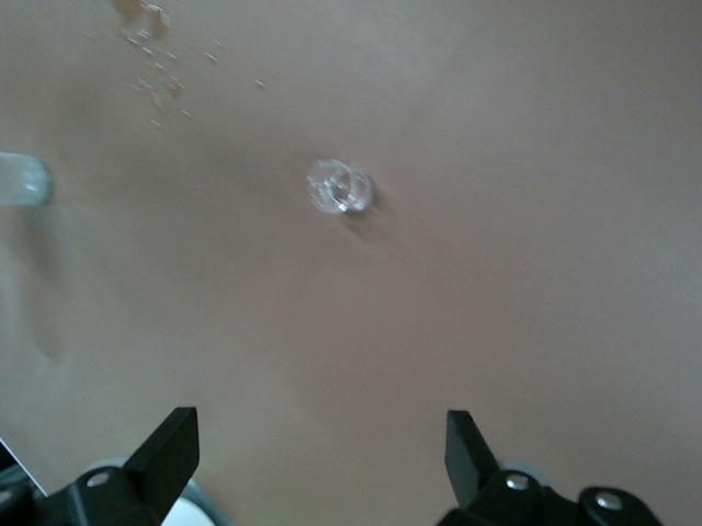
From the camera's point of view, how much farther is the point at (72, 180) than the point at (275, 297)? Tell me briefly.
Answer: Approximately 95 mm.
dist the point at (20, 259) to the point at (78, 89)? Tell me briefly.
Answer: It comes to 287 mm.
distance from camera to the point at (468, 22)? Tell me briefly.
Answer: 390 mm from the camera.
